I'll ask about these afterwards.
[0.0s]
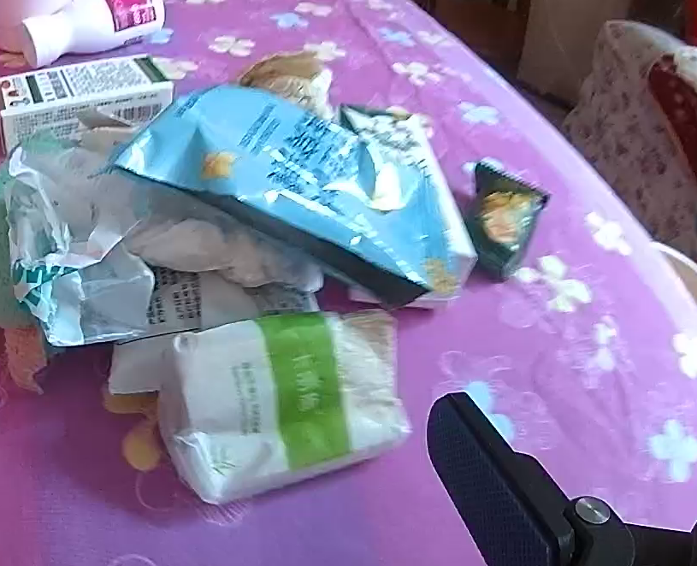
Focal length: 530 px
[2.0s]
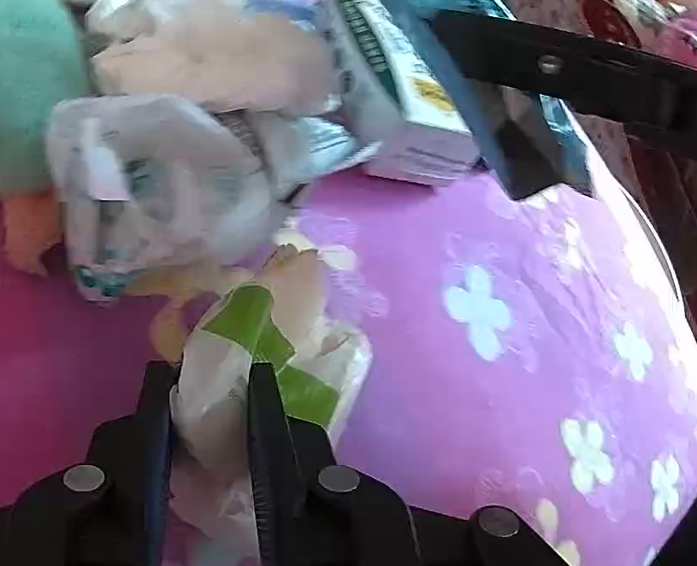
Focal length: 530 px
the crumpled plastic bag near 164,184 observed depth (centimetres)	12
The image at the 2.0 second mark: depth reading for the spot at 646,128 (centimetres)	9
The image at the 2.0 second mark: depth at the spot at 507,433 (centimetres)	20
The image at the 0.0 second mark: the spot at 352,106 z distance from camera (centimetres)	28
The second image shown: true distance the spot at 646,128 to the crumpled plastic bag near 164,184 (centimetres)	11
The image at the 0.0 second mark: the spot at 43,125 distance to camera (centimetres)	24
